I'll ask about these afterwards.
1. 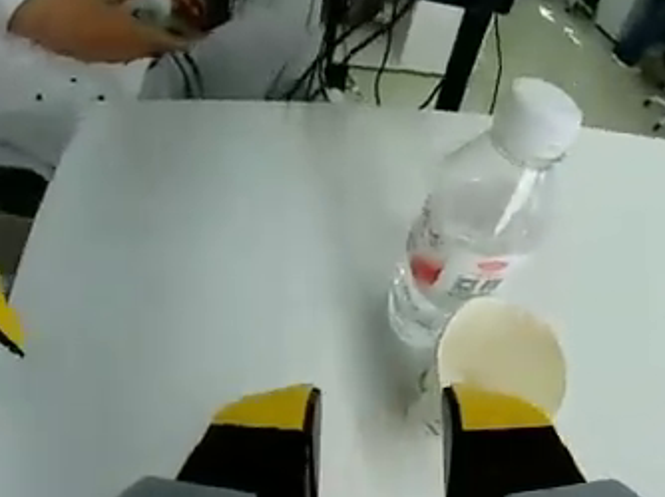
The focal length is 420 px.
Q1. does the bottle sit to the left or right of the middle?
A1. right

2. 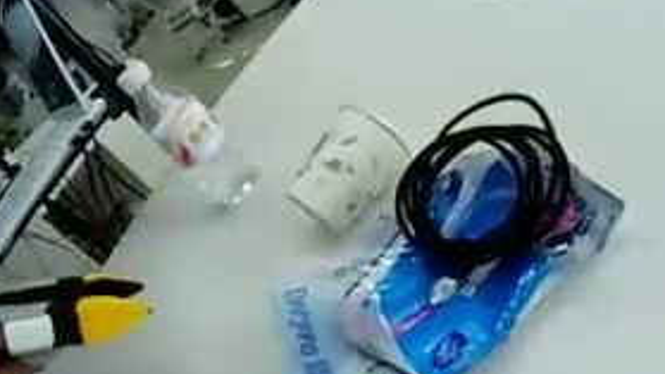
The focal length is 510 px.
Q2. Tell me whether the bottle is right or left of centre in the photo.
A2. left

